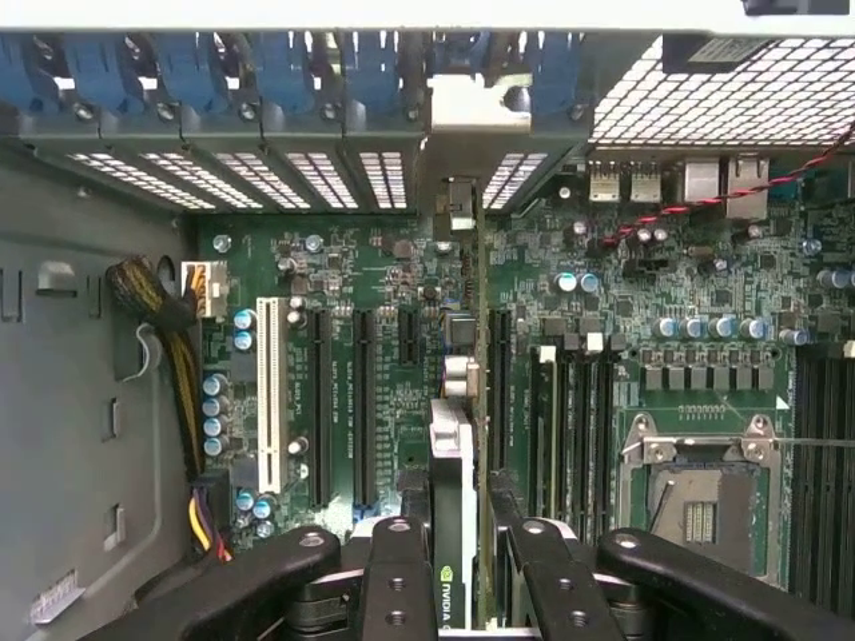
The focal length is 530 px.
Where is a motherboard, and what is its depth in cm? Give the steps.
Location: (643, 370)
Endpoints: (205, 364), (798, 385)
Span in the image = sqrt((798 - 205)^2 + (385 - 364)^2) = 593 px
Physical span ≈ 27.5 cm
Depth = focal length * physical span / span in the image = 530 * 27.5 / 593 = 24.6 cm
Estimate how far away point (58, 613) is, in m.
0.153
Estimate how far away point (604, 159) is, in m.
0.217
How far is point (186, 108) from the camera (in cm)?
12.7
